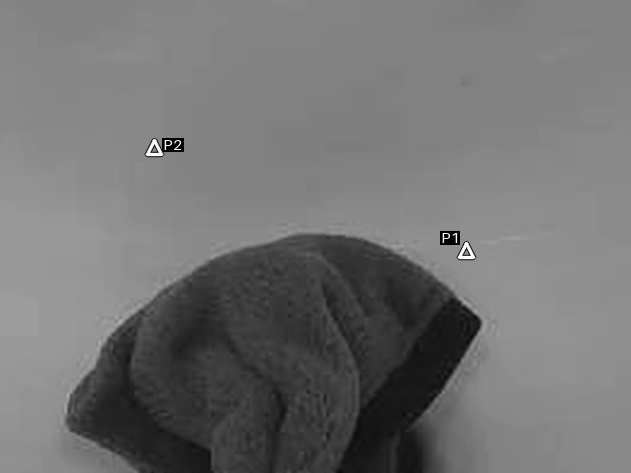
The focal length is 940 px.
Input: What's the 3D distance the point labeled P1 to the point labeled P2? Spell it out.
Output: Nine centimetres.
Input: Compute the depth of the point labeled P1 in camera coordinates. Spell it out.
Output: Twenty-five centimetres.
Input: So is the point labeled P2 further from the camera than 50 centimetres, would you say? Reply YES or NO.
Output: NO.
